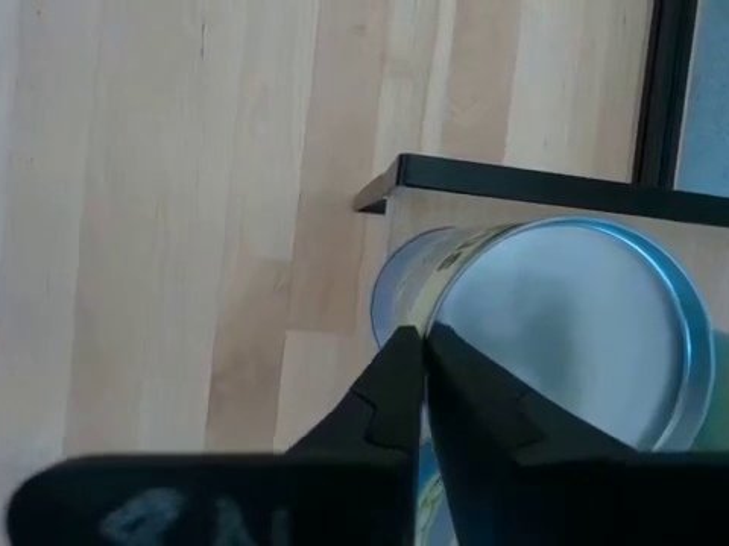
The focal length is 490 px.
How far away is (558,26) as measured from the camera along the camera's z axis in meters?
0.347

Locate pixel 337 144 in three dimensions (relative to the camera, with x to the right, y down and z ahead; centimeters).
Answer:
(-1.8, -8.8, 33.9)

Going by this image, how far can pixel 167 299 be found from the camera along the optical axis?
335 millimetres

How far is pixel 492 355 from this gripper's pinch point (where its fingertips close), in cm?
1.9

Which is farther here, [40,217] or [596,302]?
[40,217]

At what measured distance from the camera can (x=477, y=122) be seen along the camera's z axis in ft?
1.137

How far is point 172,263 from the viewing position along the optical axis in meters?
0.334

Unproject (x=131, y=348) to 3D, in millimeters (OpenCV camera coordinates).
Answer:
(-157, 51, 334)

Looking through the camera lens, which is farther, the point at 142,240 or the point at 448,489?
the point at 142,240

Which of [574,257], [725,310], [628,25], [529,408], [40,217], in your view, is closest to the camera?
[529,408]

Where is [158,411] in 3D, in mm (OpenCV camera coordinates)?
(-141, 95, 339)

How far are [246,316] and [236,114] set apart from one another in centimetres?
13.6

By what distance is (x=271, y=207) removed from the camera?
13.28 inches

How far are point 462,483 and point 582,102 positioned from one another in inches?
13.61

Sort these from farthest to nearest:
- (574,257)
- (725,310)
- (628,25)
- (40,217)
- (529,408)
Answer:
1. (628,25)
2. (40,217)
3. (725,310)
4. (574,257)
5. (529,408)

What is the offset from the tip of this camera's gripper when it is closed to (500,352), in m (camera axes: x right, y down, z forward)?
(0.020, 0.000, 0.006)

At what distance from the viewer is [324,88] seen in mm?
336

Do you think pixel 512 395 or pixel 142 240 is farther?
pixel 142 240

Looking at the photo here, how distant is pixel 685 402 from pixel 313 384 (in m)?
0.258

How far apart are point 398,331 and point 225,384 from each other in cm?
27.0

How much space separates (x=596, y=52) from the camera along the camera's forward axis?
0.350 meters

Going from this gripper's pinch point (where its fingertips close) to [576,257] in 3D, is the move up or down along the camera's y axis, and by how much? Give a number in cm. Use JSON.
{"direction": "up", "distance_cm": 2.2}

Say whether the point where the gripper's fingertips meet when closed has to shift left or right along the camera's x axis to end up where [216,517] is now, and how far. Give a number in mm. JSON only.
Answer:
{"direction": "left", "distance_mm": 22}

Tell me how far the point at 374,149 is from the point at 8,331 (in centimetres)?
27.2

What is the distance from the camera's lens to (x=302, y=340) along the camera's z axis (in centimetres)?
34.5

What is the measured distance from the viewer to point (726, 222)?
17.8 centimetres

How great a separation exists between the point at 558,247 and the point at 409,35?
273 mm
